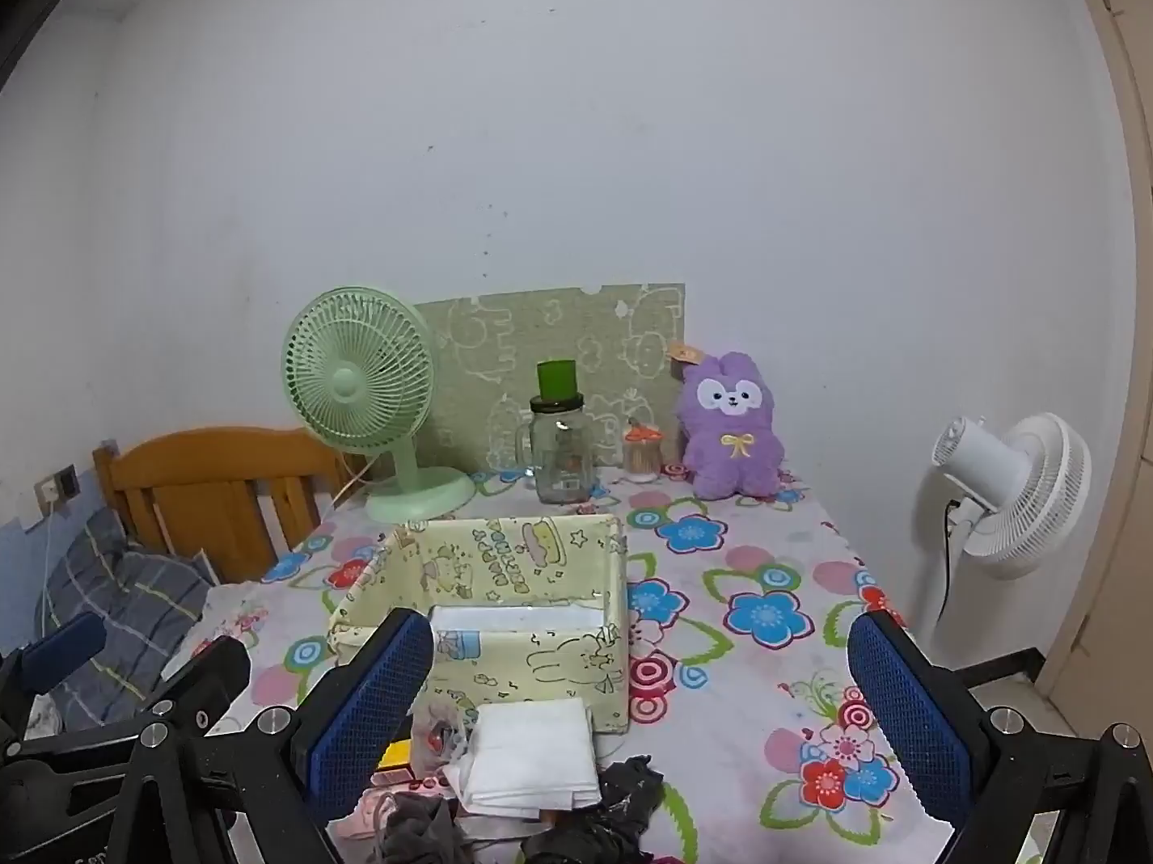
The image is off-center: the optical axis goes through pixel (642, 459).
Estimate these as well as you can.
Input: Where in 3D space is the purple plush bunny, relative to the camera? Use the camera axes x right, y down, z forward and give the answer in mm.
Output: 118, -21, 640
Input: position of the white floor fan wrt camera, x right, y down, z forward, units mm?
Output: 592, 20, 604
